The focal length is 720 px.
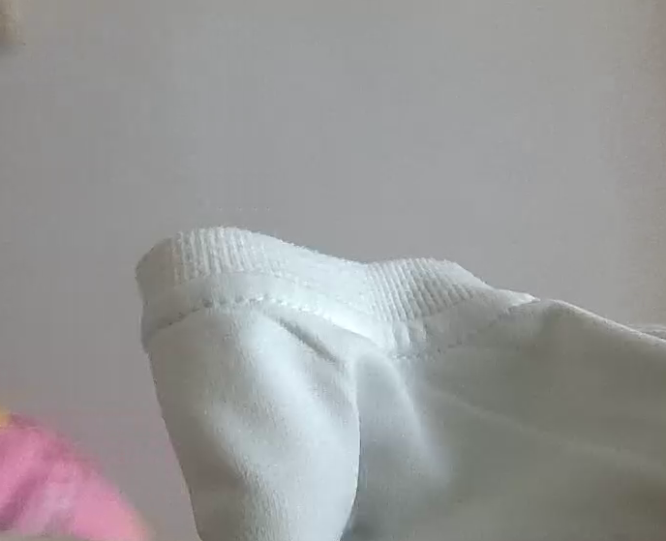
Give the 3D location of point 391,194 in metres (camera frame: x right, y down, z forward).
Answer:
(0.095, -0.126, 1.178)

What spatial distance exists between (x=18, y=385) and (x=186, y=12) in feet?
2.606

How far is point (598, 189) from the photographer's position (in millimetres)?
1116

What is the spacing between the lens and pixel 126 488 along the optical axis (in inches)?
51.67

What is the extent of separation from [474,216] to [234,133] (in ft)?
1.385

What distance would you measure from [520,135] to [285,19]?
1.413ft

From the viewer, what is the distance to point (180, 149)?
123.8 centimetres

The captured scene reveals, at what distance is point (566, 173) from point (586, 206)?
0.061 m

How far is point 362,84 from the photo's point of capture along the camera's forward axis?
116.9 cm

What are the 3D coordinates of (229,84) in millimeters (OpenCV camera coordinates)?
(-171, -322, 1210)

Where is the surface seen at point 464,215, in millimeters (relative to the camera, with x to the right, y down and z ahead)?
(211, -92, 1160)

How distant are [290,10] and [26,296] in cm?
73.1

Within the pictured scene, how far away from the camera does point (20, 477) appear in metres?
0.583

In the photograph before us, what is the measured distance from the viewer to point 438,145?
1.157 meters

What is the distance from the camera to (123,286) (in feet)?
4.208

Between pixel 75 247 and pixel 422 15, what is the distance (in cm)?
74.4

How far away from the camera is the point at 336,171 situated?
119.1cm

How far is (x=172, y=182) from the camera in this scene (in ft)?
4.084
